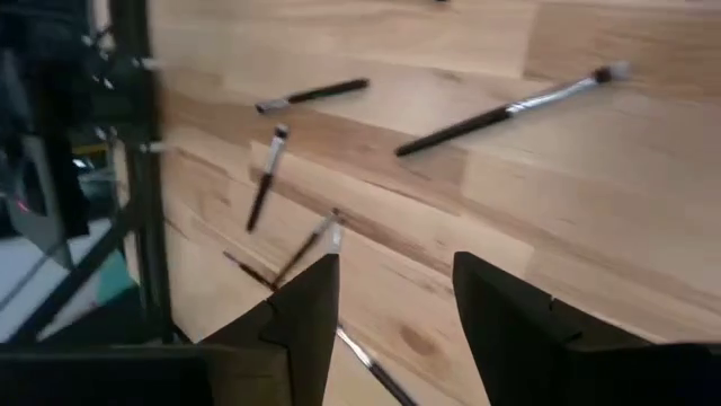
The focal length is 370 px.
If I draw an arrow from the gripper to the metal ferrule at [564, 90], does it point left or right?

Right.

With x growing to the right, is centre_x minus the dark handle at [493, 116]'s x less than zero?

Yes.

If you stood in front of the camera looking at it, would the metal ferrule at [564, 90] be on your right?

No.

